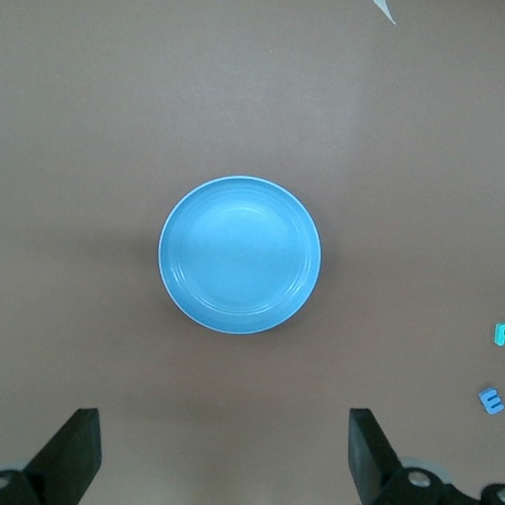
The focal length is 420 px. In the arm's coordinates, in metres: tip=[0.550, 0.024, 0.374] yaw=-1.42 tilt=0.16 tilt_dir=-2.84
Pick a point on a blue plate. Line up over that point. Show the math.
Blue plate: at (240, 250)
Spot straight below the gripper: (236, 233)
Error right in the image: about 0.006 m
Error up in the image: about -0.021 m
Image right, in the arm's axes = (cos(yaw), sin(yaw)) = (cos(-1.42), sin(-1.42)) = (0.150, -0.989)
Image up, in the arm's axes = (-sin(yaw), cos(yaw)) = (0.989, 0.150)
Move = error right * image right + error up * image up = 0.006 * (0.150, -0.989) + (-0.021) * (0.989, 0.150) = (-0.020, -0.009) m
Target = tip + move = (0.550, 0.024) + (-0.020, -0.009) = (0.530, 0.015) m
Distance to move = sqrt((-0.020)^2 + (-0.009)^2) = 0.022 m
Already lined up (within 0.02 m)? 0.022 >= 0.02, so no
